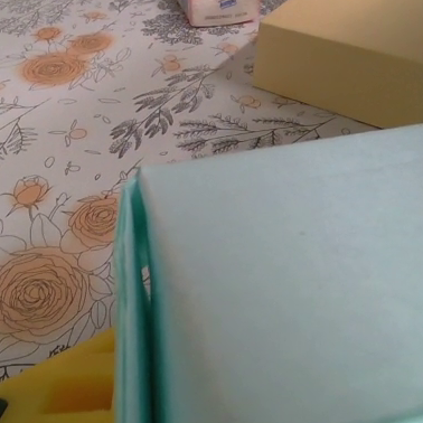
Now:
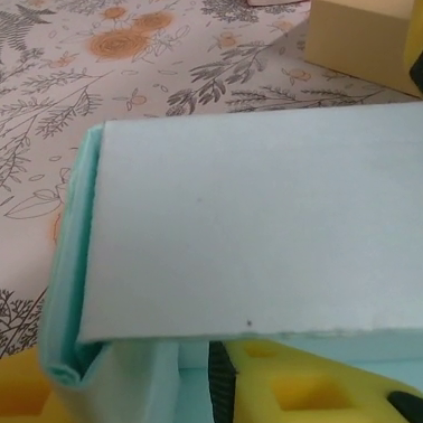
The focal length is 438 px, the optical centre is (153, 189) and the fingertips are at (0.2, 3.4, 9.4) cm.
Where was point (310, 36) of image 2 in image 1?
[258, 61]
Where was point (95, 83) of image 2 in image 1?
[28, 114]
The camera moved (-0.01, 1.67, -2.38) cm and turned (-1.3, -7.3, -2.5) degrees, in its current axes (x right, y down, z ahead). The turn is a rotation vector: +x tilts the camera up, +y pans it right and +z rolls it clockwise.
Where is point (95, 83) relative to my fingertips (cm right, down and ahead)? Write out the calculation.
Same point in image 1: (28, 114)
Lens distortion: small
Corrected for the turn = (28, 114) rotated by (1.3, 7.3, 2.5) degrees = (90, 102)
Disparity in y = 102 - 83 = 19 px
Pixels from centre = 102 - 189 = -87 px
Depth = (focal length * move down - pixels from centre * move ahead) / disparity = (438 * 1.67 - (-87) * (-2.38)) / 19 = (731.46 - 207.06) / 19 = 524.4 / 19 = 27.6 cm
Right of the camera = (x - centre x) * depth / focal length = (95 - 153) * 27.6 / 438 = -3.7 cm
Down from the camera = (y - centre y) * depth / focal length = (83 - 189) * 27.6 / 438 = -6.7 cm
Offset = (right, down, depth) - fingertips = (-3.7, -6.7, 27.6) - (0.2, 3.4, 9.4) = (-3.9, -10.1, 18.2) cm
Would closing now pinch that exact spot? no
